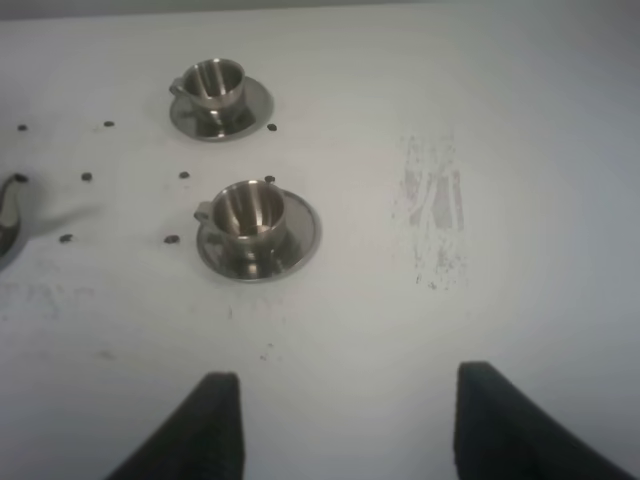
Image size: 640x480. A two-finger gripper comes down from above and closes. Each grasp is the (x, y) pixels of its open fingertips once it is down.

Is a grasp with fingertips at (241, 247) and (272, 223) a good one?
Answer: No

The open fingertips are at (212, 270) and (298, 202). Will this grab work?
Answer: Yes

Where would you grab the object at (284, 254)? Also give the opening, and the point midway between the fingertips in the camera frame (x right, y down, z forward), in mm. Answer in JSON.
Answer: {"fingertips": [[194, 246], [306, 215]], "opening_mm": 89, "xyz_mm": [-52, -10, 466]}

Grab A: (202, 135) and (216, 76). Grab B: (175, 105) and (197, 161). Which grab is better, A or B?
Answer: A

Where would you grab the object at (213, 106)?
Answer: [[177, 120], [261, 101]]

